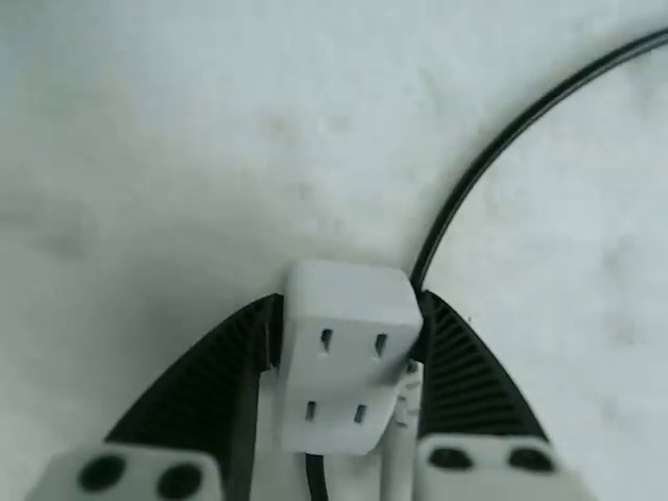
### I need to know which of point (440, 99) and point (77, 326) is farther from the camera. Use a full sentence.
Out of point (440, 99) and point (77, 326), the one further from the camera is point (77, 326).

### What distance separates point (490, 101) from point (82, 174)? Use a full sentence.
Point (82, 174) lies at a distance from point (490, 101) of about 0.107 m.

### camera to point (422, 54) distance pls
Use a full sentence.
Point (422, 54) is at a depth of 0.111 m.

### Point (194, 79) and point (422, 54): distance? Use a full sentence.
Between point (194, 79) and point (422, 54), the distance is 0.056 m.

